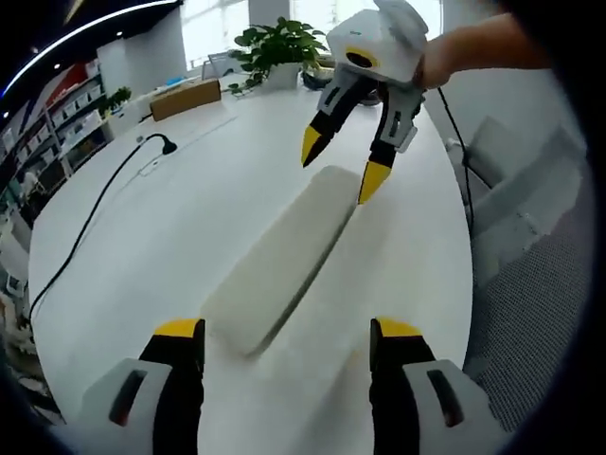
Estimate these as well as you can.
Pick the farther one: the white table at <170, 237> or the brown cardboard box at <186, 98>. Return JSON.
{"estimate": "brown cardboard box"}
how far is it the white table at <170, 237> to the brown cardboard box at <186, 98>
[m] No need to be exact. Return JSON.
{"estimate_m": 0.71}
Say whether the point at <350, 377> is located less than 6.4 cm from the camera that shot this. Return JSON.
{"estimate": false}
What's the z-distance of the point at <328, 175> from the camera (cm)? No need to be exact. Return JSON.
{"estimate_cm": 29}
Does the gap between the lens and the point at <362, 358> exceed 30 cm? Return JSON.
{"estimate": false}
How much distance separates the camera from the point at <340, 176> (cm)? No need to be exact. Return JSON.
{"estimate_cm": 28}
